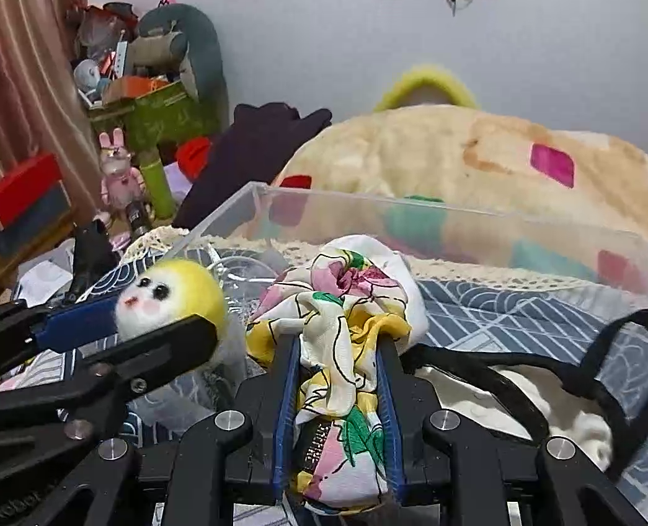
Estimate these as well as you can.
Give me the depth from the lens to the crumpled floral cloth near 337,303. 4.6in
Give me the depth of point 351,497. 3.2in
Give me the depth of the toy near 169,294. 5.4in
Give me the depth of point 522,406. 5.7in
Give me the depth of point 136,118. 51.0in
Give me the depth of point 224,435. 2.9in
